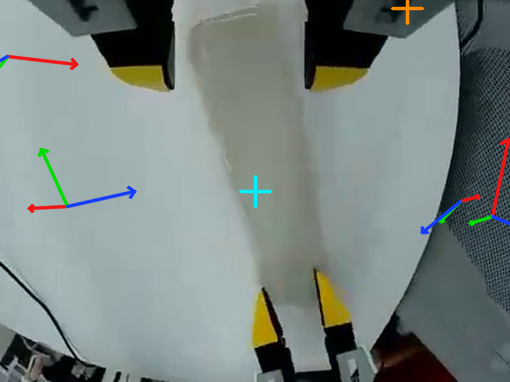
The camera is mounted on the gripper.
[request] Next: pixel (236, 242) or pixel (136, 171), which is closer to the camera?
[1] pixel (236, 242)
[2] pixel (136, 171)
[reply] 2
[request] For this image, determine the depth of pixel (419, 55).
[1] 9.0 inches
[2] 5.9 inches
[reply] 2
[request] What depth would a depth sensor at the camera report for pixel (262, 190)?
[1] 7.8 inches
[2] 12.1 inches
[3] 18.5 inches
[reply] 1
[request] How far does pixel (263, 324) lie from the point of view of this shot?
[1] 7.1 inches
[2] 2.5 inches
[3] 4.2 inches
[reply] 1
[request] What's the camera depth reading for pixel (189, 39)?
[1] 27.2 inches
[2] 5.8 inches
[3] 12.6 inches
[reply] 2
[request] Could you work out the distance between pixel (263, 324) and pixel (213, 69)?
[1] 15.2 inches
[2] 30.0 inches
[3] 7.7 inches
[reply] 3
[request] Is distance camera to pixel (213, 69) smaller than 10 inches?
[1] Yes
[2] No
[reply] 1
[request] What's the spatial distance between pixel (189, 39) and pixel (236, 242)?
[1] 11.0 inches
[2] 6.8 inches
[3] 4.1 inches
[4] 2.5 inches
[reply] 2
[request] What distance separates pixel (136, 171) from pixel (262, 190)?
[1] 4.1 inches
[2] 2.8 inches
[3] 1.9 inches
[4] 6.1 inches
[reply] 1
